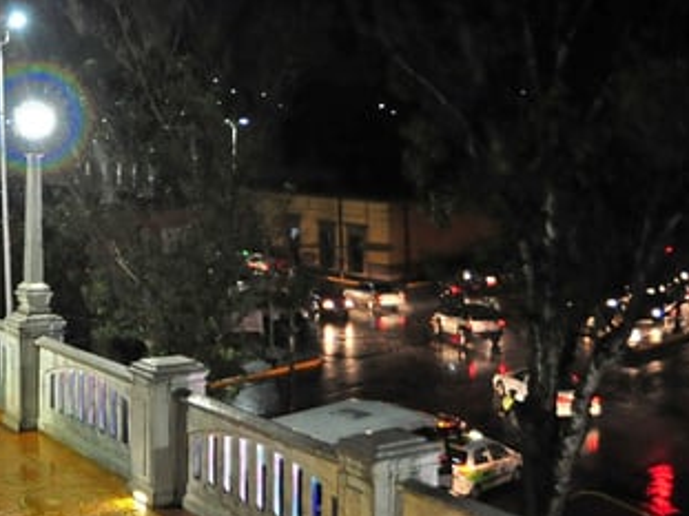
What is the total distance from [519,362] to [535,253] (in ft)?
90.6

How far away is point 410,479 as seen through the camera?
27.8 feet

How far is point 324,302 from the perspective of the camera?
47525 mm

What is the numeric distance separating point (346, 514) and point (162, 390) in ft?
8.84

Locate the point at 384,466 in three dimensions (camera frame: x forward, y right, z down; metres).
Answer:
(8.46, 0.24, 1.37)

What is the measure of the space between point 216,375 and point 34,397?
12030 mm

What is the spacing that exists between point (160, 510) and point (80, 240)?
13.6 metres

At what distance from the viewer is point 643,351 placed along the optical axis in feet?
145

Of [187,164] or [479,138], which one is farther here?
[187,164]

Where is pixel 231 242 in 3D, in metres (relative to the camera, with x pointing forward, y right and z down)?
(20.99, -1.88, -0.26)

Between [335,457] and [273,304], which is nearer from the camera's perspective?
[335,457]

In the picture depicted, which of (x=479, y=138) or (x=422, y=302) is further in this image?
(x=422, y=302)

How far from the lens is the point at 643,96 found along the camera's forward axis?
1465 cm

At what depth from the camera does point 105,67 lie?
2161cm

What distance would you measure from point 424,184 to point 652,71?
2.80 m

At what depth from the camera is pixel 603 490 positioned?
27609 mm

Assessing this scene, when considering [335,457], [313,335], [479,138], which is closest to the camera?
[335,457]

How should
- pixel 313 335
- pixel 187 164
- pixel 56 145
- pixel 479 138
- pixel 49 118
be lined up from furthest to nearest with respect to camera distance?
pixel 313 335 > pixel 56 145 > pixel 187 164 > pixel 479 138 > pixel 49 118

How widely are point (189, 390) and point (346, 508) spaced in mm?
2684

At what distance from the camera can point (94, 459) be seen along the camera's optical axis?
1193 centimetres

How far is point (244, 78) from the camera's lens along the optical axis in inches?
943

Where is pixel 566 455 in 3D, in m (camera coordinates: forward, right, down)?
(12.34, 2.00, 1.84)

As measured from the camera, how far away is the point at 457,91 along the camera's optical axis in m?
15.7
